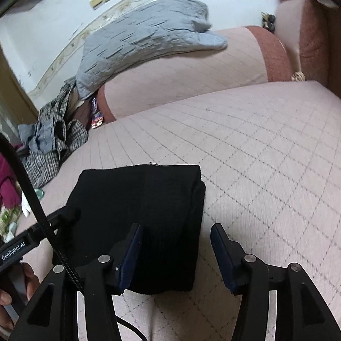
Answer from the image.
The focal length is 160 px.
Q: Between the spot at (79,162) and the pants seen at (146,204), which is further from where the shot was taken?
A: The spot at (79,162)
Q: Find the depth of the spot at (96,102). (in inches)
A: 27.5 in
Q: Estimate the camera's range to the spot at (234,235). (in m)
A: 0.145 m
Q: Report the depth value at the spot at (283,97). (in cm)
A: 29.0 cm
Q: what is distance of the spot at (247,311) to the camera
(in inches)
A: 1.4 in
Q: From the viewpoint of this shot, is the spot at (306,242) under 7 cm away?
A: No
